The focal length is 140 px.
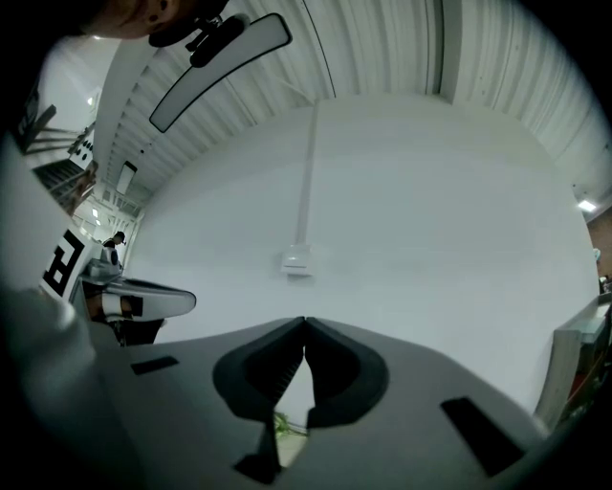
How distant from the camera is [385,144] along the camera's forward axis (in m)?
0.498

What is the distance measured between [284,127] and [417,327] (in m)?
1.200

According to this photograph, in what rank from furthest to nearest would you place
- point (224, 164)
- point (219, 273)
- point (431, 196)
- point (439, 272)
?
point (224, 164) > point (219, 273) > point (431, 196) > point (439, 272)

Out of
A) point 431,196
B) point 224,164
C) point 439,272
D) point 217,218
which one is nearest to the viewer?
point 439,272

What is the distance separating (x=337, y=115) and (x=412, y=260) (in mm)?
903

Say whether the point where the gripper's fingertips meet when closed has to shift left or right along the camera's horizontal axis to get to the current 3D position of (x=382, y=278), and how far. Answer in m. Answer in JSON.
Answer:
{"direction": "right", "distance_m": 0.205}

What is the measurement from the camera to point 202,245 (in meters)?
0.633

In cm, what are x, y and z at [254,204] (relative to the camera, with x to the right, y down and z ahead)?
(-22.8, -17.3, 59.8)

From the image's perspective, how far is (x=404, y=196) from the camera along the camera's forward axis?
401mm

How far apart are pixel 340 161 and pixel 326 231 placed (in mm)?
319

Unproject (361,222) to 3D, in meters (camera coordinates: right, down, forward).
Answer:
(0.165, -0.065, 0.418)

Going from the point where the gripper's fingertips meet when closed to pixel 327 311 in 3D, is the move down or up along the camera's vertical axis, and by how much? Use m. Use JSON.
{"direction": "down", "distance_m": 0.127}

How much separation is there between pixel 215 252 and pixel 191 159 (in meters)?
1.632

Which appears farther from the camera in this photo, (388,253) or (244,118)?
(244,118)

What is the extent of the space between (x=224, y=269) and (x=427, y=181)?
82.5 centimetres

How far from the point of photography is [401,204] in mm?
396

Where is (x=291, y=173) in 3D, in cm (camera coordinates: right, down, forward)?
(-7.0, -30.9, 59.6)

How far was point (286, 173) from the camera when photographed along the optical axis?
607 millimetres

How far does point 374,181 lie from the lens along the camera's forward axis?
1.488ft

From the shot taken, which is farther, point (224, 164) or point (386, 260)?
point (224, 164)

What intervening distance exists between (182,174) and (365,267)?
6.733 ft

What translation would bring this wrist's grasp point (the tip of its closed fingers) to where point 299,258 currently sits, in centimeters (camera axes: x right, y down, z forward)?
(-1.3, -1.3, 28.3)

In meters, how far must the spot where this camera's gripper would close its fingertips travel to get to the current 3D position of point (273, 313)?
0.349

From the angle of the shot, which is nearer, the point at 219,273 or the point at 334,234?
the point at 334,234

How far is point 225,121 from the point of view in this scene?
98.5 cm

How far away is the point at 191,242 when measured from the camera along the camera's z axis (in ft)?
2.223

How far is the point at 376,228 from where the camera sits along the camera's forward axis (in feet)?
1.305
